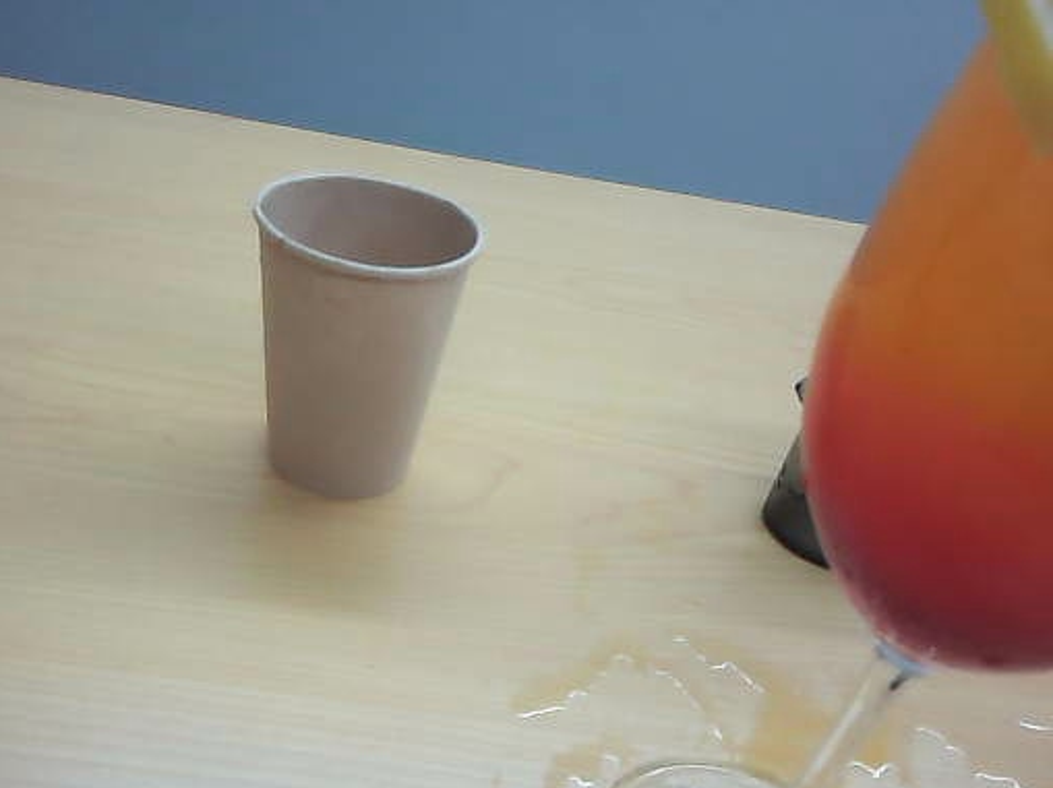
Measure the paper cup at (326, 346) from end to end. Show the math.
True span ≈ 10.9 cm
Endpoints: (281, 476), (384, 183)
Apparent span = √((384 − 281)² + (476 − 183)²) = 311 px
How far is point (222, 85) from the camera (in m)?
0.655
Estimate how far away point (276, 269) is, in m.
0.285
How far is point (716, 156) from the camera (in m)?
0.673
